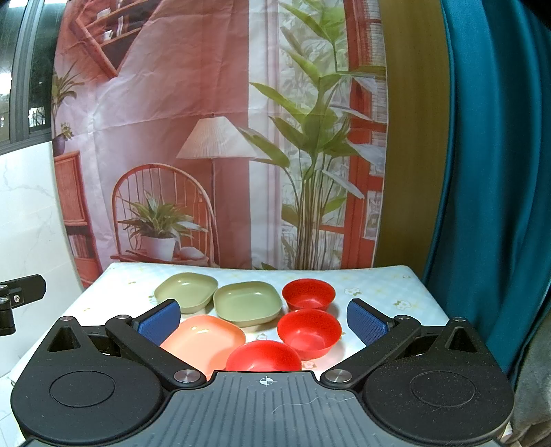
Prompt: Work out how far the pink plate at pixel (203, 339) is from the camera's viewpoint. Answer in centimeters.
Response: roughly 47.7 centimeters

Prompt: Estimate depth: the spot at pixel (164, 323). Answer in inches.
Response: roughly 4.3 inches

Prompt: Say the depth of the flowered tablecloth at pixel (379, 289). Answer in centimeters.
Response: roughly 62.7 centimeters

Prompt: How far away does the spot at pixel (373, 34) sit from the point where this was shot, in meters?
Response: roughly 0.506 meters

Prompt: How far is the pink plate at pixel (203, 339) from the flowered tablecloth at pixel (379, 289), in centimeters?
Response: roughly 45.7 centimeters

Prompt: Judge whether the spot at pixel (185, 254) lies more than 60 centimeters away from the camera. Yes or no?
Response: yes

